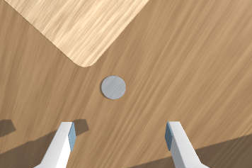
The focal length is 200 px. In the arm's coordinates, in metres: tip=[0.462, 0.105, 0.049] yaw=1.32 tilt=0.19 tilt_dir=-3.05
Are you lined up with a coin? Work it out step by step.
Coin: pixel (113, 87)
Going straight down, the gripper lands at: (124, 100)
Offset right in the image ≈ -0.011 m
Offset up in the image ≈ 0.014 m
Image right, in the arm's axes = (cos(yaw), sin(yaw)) = (cos(1.32), sin(1.32)) = (0.248, 0.969)
Image up, in the arm's axes = (-sin(yaw), cos(yaw)) = (-0.969, 0.248)
Move = offset right × image right + offset up × image up = -0.011 × (0.248, 0.969) + 0.014 × (-0.969, 0.248) = (-0.016, -0.007) m
Target = tip + move = (0.462, 0.105) + (-0.016, -0.007) = (0.446, 0.098) m
Length of the move = √((-0.016)² + (-0.007)²) = 0.017 m
Lined up (within 0.02 m)? 0.017 < 0.02, so yes
